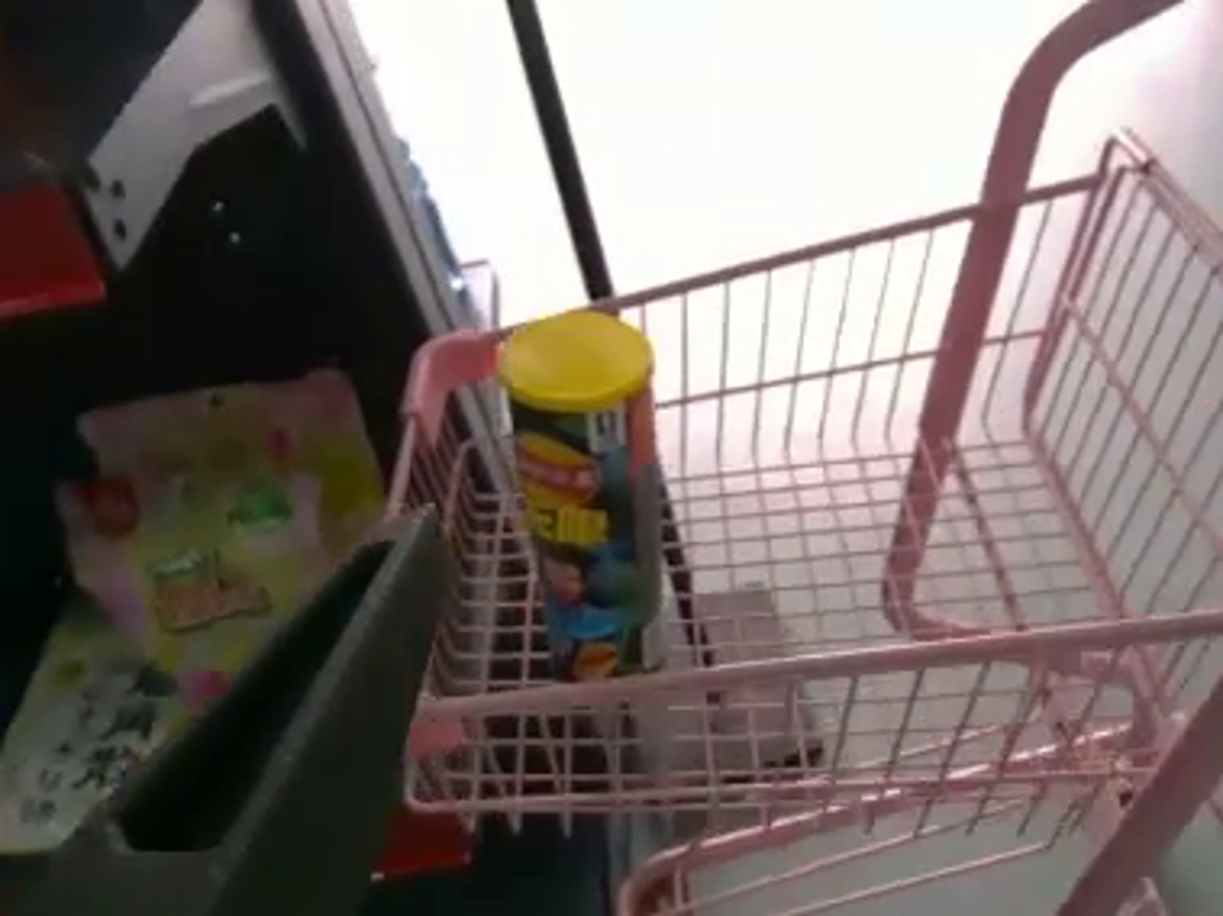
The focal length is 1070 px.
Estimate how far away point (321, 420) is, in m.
0.695
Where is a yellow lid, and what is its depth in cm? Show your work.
Location: (572, 356)
Endpoints: (501, 361), (650, 361)
Apparent span = 650 - 501 = 149 px
True span ≈ 6.6 cm
Depth = focal length * true span / apparent span = 1070 * 6.6 / 149 = 47.4 cm
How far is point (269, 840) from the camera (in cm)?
8.1
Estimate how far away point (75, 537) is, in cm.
64.8
